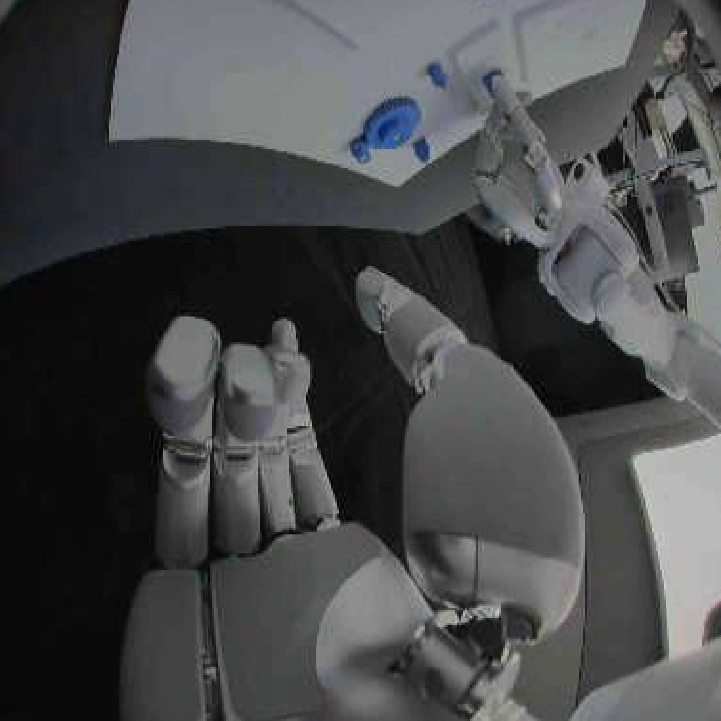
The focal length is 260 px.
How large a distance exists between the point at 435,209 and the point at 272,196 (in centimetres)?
49.7

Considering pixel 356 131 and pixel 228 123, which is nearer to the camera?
pixel 228 123

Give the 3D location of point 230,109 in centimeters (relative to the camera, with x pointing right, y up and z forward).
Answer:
(-9.4, 15.3, 14.5)

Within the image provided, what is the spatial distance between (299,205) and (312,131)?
14.8 centimetres

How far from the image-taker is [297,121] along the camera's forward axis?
0.191 meters

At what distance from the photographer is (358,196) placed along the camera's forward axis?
40.5cm

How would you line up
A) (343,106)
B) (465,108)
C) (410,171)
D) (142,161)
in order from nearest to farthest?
(142,161), (343,106), (465,108), (410,171)

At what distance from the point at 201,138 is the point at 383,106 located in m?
0.167

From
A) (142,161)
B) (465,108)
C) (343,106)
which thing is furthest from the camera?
(465,108)

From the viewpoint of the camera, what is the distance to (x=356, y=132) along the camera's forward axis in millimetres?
240

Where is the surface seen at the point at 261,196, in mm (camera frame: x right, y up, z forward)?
(-120, 165, 281)

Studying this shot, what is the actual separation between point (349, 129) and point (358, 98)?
3.9 centimetres

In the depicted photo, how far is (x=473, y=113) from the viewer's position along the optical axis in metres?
0.259

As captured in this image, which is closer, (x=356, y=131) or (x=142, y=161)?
(x=142, y=161)

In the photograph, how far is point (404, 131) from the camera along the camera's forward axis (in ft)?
0.766

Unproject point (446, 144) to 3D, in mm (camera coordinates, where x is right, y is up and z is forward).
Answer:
(129, 254, 321)

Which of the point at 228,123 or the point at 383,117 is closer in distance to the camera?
the point at 228,123

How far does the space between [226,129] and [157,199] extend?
91 millimetres

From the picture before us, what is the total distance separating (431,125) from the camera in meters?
0.267

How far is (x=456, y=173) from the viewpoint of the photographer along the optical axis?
451 millimetres

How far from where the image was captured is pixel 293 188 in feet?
0.984

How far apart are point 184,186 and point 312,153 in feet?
0.445

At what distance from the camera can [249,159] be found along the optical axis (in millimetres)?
210
